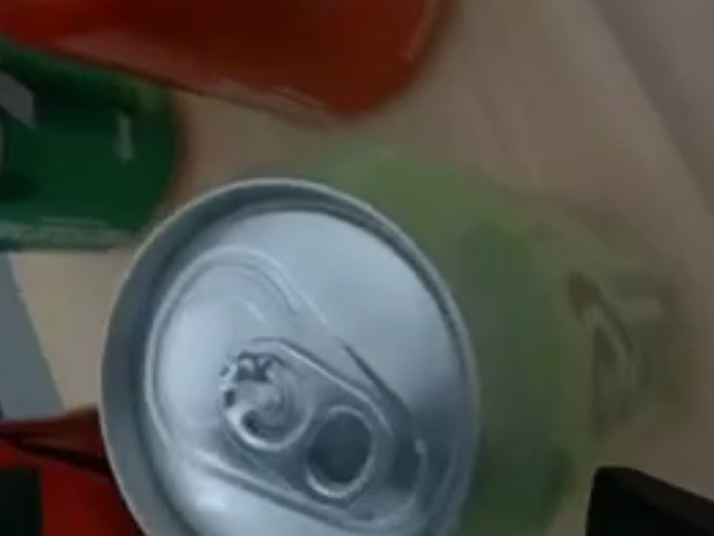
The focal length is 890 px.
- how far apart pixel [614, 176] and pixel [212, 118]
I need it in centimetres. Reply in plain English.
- In the real scene, pixel [614, 176] and pixel [212, 118] are separated by 11.2 cm, point to point.
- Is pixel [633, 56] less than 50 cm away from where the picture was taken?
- Yes
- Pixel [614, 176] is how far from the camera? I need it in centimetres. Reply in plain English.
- In camera coordinates, pixel [614, 176] has a depth of 20.9 cm.
